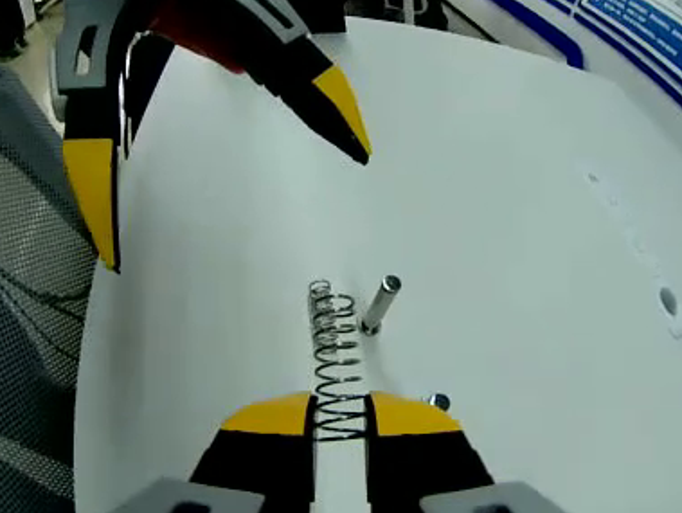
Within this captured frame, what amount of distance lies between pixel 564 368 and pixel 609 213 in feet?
0.899

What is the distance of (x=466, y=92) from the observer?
535 mm

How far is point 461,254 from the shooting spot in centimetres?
32.8

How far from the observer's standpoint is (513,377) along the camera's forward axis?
263mm

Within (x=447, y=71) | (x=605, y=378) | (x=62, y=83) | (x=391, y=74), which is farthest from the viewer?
(x=447, y=71)

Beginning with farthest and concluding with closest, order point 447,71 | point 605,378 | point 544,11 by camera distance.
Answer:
point 544,11, point 447,71, point 605,378

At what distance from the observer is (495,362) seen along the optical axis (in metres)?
0.268

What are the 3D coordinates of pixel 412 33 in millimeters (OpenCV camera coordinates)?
(148, -452, 669)

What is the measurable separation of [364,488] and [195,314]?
161 millimetres

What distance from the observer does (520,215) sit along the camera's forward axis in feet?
1.235

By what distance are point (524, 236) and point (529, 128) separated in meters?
0.251

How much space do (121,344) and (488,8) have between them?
4.159 m

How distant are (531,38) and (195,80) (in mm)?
3259

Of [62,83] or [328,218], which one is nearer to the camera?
[62,83]

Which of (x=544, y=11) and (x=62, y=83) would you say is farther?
(x=544, y=11)

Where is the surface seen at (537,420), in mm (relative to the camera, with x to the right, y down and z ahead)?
(146, 128, 242)

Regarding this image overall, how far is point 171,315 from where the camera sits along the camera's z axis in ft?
0.807

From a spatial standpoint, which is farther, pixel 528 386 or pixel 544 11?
pixel 544 11

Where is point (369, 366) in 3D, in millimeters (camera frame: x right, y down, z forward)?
(19, 75, 252)

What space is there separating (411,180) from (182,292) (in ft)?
0.796

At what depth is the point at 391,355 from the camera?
26.0 cm

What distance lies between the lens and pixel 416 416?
96 mm

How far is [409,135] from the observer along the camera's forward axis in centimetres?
42.5
